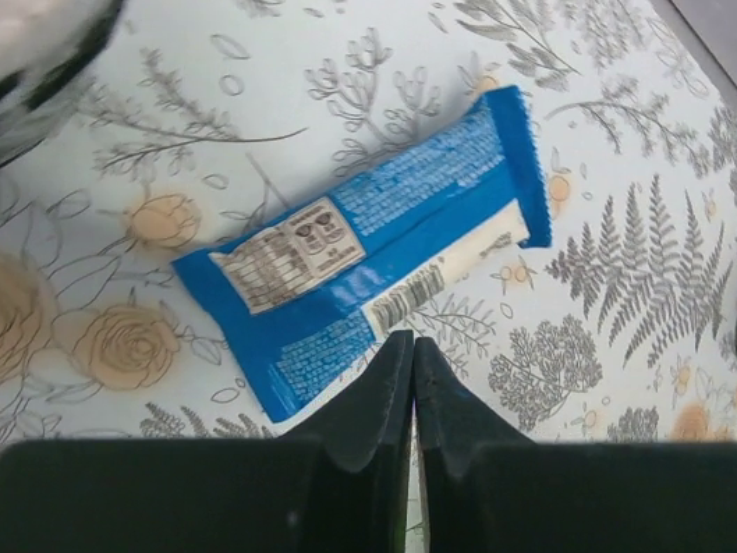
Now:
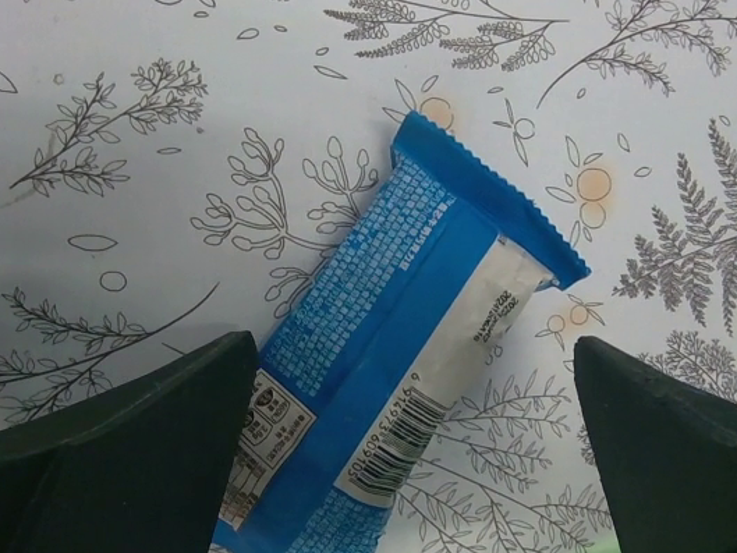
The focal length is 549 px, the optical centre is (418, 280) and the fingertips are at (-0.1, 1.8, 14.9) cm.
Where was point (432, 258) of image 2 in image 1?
[481, 187]
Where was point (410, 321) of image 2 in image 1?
[451, 221]
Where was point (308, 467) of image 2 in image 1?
[348, 287]
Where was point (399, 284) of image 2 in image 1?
[452, 193]
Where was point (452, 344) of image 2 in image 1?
[470, 250]
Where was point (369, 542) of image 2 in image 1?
[352, 359]
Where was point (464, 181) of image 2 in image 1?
[512, 149]
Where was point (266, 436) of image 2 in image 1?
[320, 251]
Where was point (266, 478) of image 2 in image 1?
[312, 283]
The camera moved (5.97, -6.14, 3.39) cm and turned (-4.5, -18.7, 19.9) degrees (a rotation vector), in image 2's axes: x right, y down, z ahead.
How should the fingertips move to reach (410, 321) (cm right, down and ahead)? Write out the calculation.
In image 1: (451, 221)
Lens distortion: small
Without the rotation = (451, 221) rotated by (4.5, 18.7, -19.9) degrees = (606, 131)
Shift in x = 606 - 410 = 196 px
Pixels from centre = 606 - 418 = 188 px
Depth = (focal length * move right - pixels from centre * move ahead) / shift = (549 * 5.97 - 188 * 3.39) / 196 = (3277.53 - 637.32) / 196 = 2640.21 / 196 = 13.5 cm
Right of the camera = (x - centre x) * depth / focal length = (410 - 418) * 13.5 / 549 = -0.2 cm
Down from the camera = (y - centre y) * depth / focal length = (321 - 280) * 13.5 / 549 = 1.0 cm
Offset = (right, down, depth) - fingertips = (-0.2, 1.0, 13.5) - (-0.1, 1.8, 14.9) = (-0.1, -0.8, -1.4) cm
Between the fingers? maybe
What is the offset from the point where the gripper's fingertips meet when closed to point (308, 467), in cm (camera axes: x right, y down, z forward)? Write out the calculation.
In image 1: (348, 287)
Lens distortion: small
Without the rotation = (348, 287) rotated by (4.5, 18.7, -19.9) degrees = (525, 237)
Shift in y = 237 - 467 = -230 px
Pixels from centre = 237 - 280 = -43 px
Depth = (focal length * move down - pixels from centre * move ahead) / shift = (549 * (-6.14) - (-43) * 3.39) / (-230) = (-3370.86 - (-145.77)) / (-230) = -3225.09 / (-230) = 14.0 cm
Right of the camera = (x - centre x) * depth / focal length = (308 - 418) * 14.0 / 549 = -2.8 cm
Down from the camera = (y - centre y) * depth / focal length = (467 - 280) * 14.0 / 549 = 4.8 cm
Offset = (right, down, depth) - fingertips = (-2.8, 4.8, 14.0) - (-0.1, 1.8, 14.9) = (-2.7, 3.0, -0.9) cm
Between the fingers? maybe
